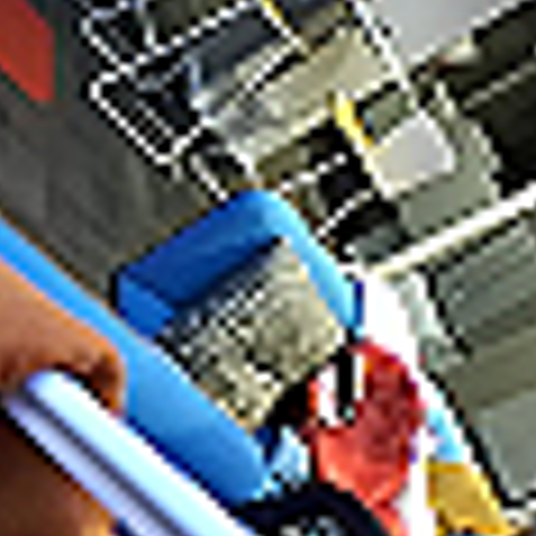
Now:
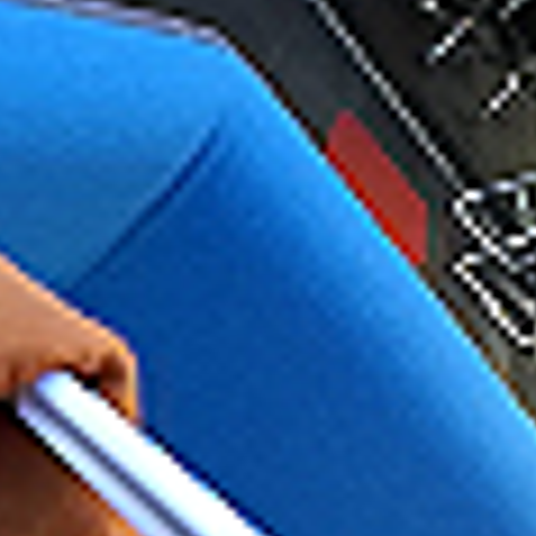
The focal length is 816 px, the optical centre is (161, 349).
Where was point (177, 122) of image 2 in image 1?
out of view
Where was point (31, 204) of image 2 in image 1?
out of view
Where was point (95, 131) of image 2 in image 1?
out of view
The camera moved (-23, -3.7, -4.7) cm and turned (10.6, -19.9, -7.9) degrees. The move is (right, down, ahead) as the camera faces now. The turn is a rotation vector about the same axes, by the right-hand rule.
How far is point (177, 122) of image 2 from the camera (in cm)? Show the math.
Match in image 1: out of view, so can't triangulate
Depth ≈ 65.3 cm
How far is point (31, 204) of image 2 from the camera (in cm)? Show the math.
Match in image 1: out of view, so can't triangulate
Depth ≈ 60.3 cm
